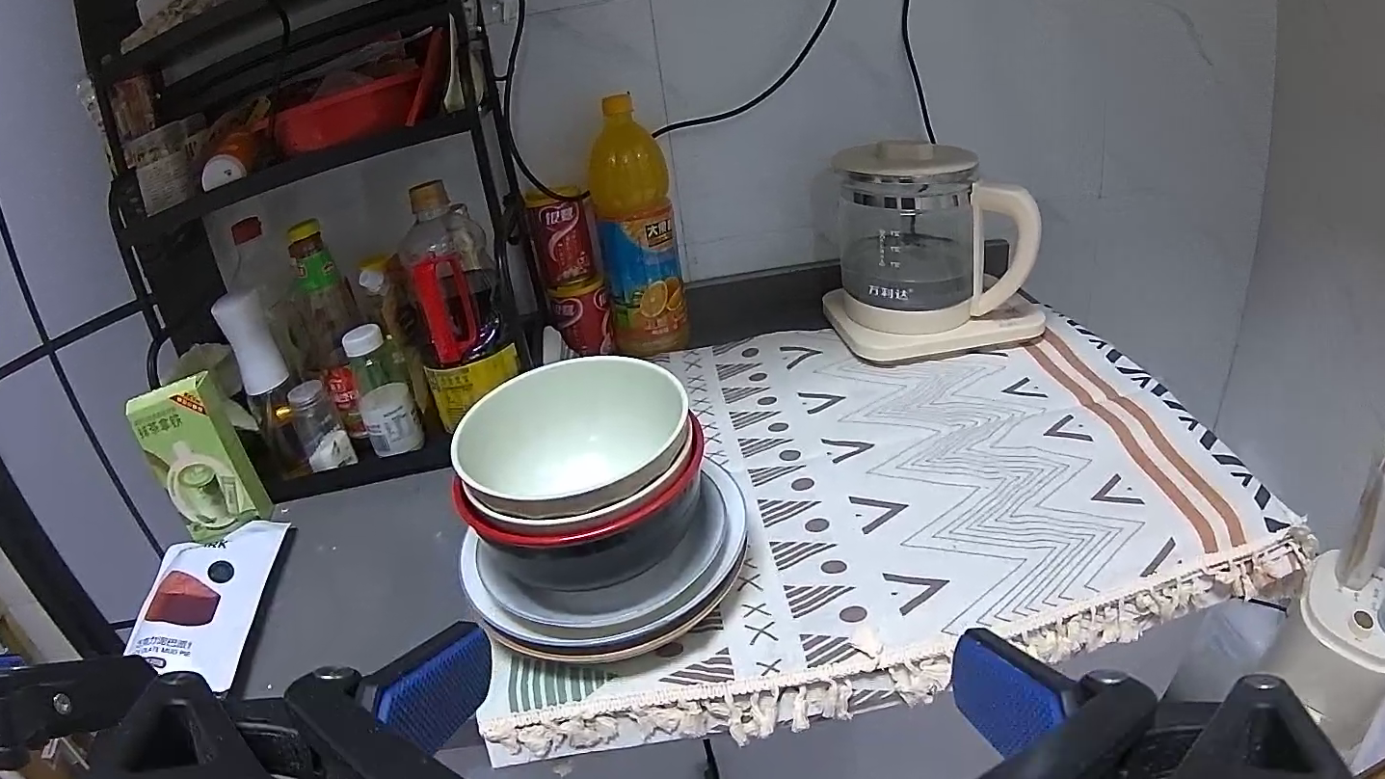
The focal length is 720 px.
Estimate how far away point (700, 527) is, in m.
0.47
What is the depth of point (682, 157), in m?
0.76
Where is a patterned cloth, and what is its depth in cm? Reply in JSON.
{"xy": [1038, 495], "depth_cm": 53.5}
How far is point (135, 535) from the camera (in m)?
0.90
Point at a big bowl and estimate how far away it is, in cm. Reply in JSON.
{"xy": [567, 438], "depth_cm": 50.9}
